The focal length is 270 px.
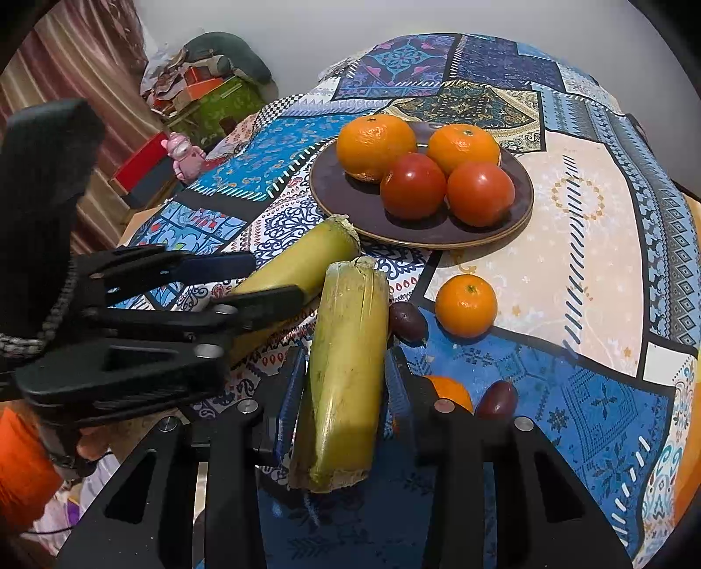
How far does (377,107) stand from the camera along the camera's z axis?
1.157 ft

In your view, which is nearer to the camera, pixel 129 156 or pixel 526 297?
pixel 526 297

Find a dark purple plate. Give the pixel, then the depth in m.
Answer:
[342,197], 0.212 m

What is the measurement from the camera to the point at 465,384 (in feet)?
0.412

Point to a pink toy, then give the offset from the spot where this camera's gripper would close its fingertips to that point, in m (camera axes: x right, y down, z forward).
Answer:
(180, 153), offset (-0.578, -0.522, 0.617)

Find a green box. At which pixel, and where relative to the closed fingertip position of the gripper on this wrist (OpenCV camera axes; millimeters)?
(219, 105), offset (-667, -1037, 973)

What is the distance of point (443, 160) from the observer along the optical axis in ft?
0.601

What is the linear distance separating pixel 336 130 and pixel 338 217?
0.254 m

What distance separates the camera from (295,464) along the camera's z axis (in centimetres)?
9.1

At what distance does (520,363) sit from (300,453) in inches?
4.75

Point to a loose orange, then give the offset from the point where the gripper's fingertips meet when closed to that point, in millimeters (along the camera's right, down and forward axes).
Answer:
(465, 305), offset (61, -29, -2)

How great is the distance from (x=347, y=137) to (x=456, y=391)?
196mm

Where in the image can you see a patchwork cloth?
(592,263)

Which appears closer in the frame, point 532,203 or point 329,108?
point 532,203

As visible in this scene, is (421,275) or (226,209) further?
(226,209)

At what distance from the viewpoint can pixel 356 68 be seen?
404mm

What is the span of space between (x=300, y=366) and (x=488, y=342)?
0.103 m

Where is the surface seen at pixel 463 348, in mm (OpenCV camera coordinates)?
(67, 32, 137)

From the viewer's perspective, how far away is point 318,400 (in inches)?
3.94

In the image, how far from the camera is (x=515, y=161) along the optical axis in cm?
19.4

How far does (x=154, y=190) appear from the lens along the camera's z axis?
0.801 metres

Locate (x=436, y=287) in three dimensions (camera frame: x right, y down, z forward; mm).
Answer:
(58, -2, 161)
